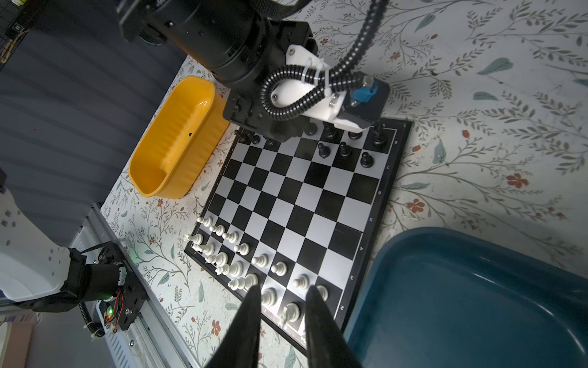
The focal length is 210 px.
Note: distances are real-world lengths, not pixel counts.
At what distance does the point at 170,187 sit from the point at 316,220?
0.286 metres

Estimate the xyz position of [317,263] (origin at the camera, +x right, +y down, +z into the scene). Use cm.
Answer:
(4.1, 9.7, 25.2)

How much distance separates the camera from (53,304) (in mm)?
327

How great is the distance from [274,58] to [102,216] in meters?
0.662

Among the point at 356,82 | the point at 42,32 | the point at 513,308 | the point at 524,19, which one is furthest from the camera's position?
the point at 42,32

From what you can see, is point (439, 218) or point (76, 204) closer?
point (439, 218)

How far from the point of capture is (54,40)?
468mm

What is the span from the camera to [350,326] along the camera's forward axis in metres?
0.175

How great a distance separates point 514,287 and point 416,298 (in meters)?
0.076

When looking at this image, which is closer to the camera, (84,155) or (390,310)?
(390,310)

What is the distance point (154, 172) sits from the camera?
479 millimetres

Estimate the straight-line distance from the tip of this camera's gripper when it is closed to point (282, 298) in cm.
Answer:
18.5

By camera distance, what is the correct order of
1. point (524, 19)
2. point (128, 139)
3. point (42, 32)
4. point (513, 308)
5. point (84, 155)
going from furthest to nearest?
point (128, 139)
point (84, 155)
point (42, 32)
point (524, 19)
point (513, 308)

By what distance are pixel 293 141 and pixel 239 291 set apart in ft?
0.721

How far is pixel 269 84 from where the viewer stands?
0.174m

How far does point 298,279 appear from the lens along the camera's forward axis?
0.786ft

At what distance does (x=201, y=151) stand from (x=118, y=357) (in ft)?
1.261

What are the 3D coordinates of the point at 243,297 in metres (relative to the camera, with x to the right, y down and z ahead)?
(-0.056, 0.151, 0.281)

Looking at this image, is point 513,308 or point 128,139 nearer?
point 513,308

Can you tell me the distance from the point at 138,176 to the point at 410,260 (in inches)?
19.82

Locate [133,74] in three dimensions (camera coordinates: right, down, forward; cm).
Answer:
(-43.7, -28.3, 59.6)

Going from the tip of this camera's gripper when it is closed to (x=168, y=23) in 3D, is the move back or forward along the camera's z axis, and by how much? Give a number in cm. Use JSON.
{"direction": "forward", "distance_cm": 2.6}

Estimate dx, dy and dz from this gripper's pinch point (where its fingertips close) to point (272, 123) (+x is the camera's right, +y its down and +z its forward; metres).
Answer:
(-0.010, -0.100, 0.102)

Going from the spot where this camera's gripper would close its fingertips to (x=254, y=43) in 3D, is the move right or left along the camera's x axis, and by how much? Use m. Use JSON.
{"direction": "left", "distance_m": 0.021}

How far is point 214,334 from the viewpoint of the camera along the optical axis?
0.303 m

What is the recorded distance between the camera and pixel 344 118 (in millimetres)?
173

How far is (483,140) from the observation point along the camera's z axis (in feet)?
0.746
